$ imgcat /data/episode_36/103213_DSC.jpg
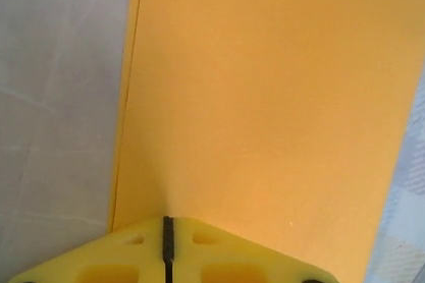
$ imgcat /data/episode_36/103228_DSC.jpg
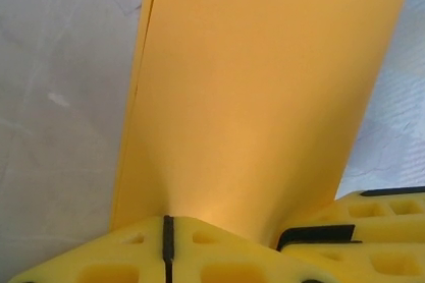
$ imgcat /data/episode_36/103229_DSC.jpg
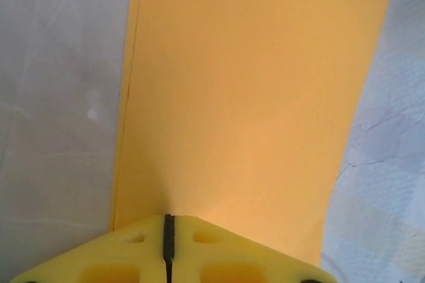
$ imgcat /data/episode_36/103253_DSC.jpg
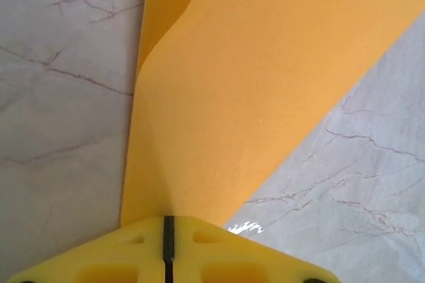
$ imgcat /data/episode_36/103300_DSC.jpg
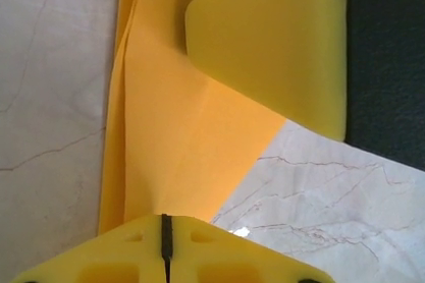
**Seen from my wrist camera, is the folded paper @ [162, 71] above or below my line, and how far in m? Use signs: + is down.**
-0.035

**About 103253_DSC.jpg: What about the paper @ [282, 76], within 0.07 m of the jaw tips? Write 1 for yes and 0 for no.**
1

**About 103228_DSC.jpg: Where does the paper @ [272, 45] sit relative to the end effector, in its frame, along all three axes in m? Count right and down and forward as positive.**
(+0.025, -0.039, +0.022)

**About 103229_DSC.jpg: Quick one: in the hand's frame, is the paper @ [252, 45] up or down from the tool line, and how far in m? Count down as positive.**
-0.040

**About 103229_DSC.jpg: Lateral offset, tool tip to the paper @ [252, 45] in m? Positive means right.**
+0.020

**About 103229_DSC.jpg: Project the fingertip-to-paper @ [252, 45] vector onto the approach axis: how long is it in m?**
0.022

